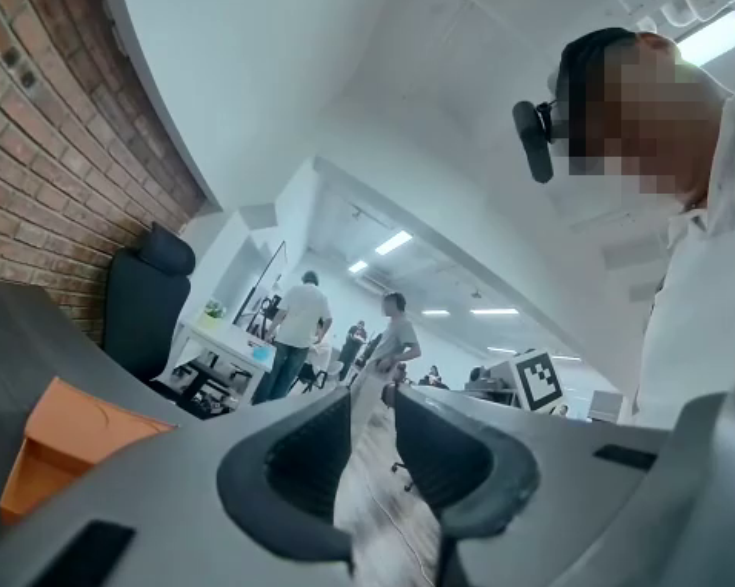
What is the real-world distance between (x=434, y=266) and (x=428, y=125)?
2.806 m

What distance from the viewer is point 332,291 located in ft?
15.830

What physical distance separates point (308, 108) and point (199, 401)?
2.293 m

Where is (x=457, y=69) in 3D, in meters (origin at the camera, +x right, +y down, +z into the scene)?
(0.722, -1.752, 1.294)

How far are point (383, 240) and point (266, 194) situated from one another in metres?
3.044

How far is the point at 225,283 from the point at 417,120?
2.239 m

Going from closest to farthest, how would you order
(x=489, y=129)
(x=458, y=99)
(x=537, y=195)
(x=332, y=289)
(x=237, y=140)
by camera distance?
(x=237, y=140)
(x=458, y=99)
(x=489, y=129)
(x=537, y=195)
(x=332, y=289)

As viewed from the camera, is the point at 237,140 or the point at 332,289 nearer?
the point at 237,140

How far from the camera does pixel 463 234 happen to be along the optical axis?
1753 mm

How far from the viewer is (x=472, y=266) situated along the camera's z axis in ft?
6.193

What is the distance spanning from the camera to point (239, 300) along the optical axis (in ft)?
7.619

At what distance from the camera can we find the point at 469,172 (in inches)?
72.06

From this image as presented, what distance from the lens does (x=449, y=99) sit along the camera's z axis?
158.4 cm

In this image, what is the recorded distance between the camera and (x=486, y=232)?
1843 millimetres

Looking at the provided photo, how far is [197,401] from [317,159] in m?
2.041

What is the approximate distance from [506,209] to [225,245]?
93.25 inches

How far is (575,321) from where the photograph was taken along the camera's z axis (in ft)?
7.405

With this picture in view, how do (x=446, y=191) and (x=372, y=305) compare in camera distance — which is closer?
(x=446, y=191)

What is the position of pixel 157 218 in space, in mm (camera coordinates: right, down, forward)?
(-940, -316, 794)

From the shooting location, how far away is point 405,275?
4.971m

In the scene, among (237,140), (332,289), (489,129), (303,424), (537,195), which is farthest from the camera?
(332,289)

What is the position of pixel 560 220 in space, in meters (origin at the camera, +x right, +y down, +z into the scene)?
(2.341, -0.842, 2.253)
